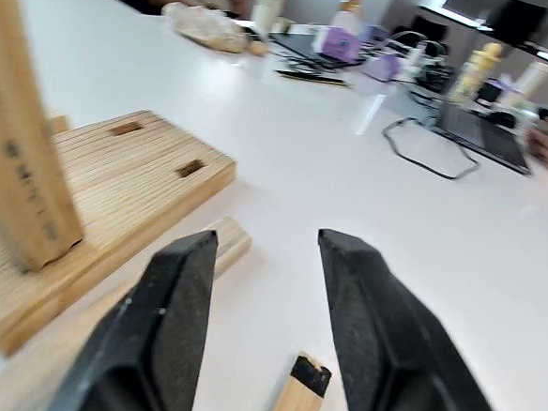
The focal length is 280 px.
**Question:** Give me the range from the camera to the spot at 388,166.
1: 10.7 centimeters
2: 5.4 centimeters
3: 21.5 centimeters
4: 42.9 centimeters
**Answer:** 4

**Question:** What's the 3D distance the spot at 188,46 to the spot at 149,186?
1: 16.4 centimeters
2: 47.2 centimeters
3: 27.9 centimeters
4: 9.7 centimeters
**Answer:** 2

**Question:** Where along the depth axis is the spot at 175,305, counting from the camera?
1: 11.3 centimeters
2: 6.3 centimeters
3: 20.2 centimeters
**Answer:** 2

